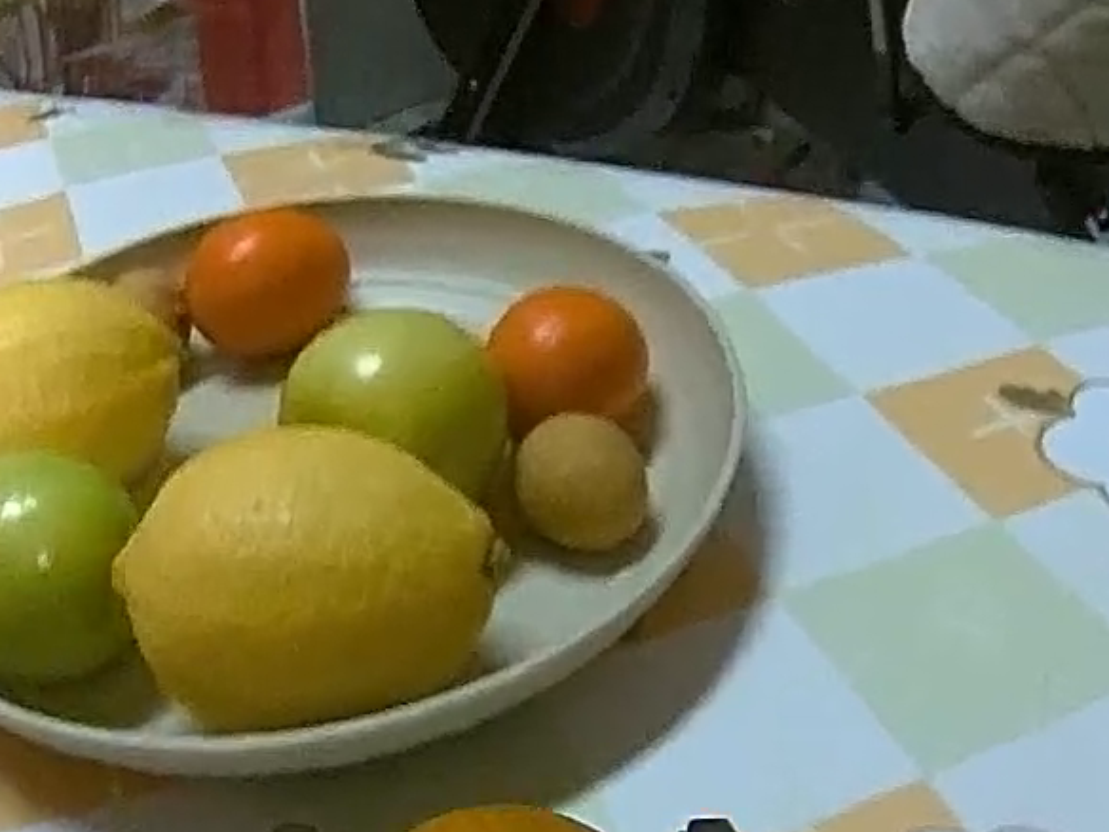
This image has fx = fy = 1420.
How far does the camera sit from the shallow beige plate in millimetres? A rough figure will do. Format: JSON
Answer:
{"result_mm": 373}
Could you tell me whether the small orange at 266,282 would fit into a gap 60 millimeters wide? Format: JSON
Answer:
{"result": true}
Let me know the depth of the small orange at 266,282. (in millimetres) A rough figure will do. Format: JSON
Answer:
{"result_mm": 345}
